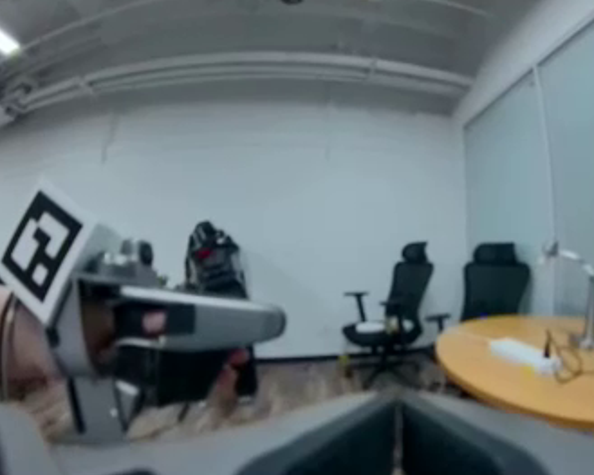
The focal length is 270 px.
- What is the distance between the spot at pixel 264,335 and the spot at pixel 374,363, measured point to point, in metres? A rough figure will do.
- about 2.48m
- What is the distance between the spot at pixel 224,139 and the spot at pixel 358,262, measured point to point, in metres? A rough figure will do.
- about 1.81m
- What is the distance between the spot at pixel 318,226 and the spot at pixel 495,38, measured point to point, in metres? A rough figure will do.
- about 2.35m
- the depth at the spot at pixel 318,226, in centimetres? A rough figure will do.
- about 261cm
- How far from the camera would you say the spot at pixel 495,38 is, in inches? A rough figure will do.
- about 64in
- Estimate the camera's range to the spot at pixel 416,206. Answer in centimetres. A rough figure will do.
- about 250cm
